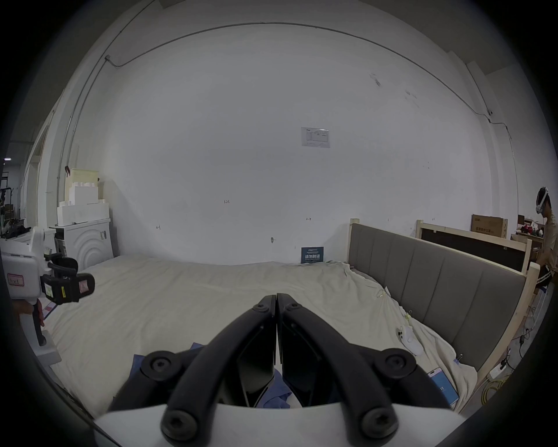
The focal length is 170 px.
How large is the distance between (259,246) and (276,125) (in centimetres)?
93.2

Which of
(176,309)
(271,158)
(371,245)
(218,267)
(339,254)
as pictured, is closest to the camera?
(176,309)

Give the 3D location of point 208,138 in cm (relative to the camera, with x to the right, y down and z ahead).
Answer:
(-55.0, -66.7, 110.1)

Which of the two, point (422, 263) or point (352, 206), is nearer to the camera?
point (422, 263)

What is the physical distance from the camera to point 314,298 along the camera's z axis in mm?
694

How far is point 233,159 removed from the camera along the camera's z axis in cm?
113.5

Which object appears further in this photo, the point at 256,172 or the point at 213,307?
the point at 256,172

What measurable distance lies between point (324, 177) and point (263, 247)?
69.4 cm

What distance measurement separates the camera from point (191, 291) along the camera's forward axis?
0.712 meters

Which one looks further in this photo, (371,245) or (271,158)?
(271,158)

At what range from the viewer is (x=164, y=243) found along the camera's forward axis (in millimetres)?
1172

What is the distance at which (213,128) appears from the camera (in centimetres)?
109.3

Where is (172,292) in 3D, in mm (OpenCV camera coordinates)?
(-535, 345, 671)

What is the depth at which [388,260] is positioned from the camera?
2.214 feet

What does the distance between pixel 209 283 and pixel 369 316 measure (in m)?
0.807

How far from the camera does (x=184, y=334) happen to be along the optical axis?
427mm

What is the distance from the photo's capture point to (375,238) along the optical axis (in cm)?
81.5

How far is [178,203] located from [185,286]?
69.5 centimetres

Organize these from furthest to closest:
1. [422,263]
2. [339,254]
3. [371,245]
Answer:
[339,254] > [371,245] > [422,263]

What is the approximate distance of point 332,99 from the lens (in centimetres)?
110.6

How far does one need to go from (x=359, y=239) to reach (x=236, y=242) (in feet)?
2.854

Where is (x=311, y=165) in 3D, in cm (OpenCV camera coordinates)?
(24.3, -43.4, 117.2)

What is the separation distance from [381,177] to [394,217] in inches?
14.85
